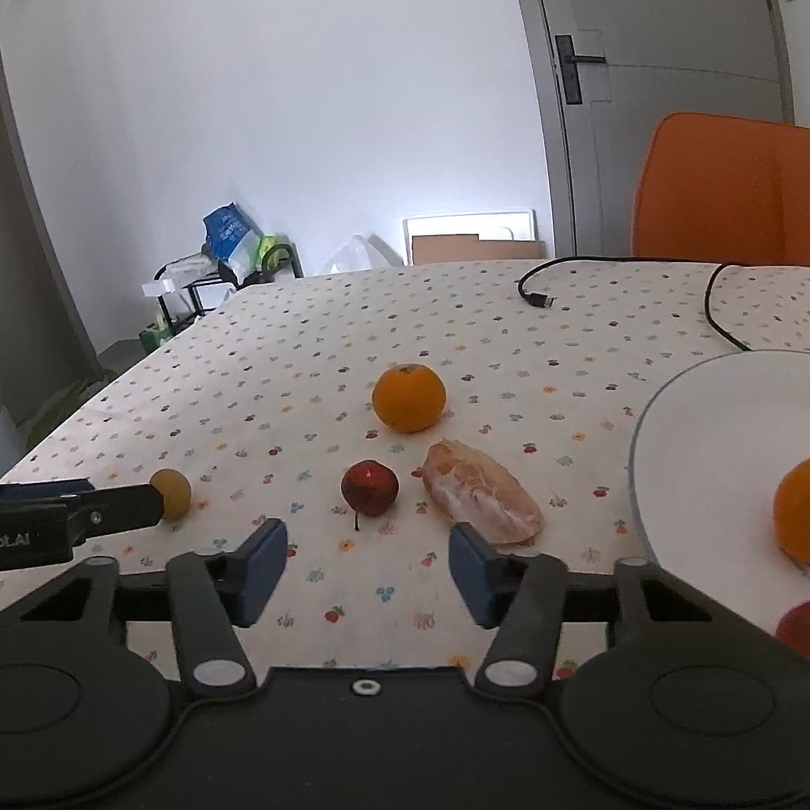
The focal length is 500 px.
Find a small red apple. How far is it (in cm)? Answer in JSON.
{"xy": [369, 483], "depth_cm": 21.6}
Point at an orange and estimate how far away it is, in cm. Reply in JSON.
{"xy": [409, 394], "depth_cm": 26.0}
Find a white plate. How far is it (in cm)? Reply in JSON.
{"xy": [720, 435], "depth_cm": 18.5}
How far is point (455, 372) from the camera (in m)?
0.314
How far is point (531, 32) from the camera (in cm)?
113.8
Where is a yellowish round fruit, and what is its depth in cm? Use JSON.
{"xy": [176, 489], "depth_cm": 24.4}
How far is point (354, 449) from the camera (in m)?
0.271
